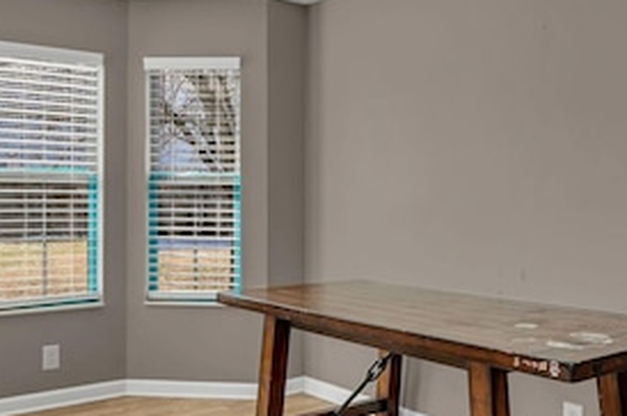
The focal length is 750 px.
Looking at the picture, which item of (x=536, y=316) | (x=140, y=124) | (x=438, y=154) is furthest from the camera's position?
(x=140, y=124)

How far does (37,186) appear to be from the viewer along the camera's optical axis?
4.13 meters

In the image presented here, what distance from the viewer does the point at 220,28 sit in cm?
439

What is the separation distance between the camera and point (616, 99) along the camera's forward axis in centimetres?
296

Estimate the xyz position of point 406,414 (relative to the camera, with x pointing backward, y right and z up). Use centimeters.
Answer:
(-387, 47, -106)

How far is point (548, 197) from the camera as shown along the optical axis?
10.6ft

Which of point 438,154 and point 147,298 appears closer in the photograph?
point 438,154

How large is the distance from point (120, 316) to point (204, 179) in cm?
95

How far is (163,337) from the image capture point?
14.5 feet

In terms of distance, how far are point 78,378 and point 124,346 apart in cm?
32

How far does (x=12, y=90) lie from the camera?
4032 millimetres

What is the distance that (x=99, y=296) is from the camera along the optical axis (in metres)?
4.33

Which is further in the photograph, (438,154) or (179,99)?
(179,99)

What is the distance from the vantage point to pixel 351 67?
4243mm

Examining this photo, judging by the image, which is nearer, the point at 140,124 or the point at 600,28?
the point at 600,28

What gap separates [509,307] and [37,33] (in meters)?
2.86

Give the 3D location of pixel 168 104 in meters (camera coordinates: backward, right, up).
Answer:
(-4.42, -0.86, 0.62)

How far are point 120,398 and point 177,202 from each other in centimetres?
119

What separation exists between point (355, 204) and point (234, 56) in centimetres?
113

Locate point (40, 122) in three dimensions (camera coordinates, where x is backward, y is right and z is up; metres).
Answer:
(-4.14, -1.53, 0.48)

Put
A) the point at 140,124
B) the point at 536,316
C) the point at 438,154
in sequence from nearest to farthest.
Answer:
the point at 536,316
the point at 438,154
the point at 140,124

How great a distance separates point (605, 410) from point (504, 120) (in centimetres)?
131

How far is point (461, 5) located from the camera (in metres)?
3.59
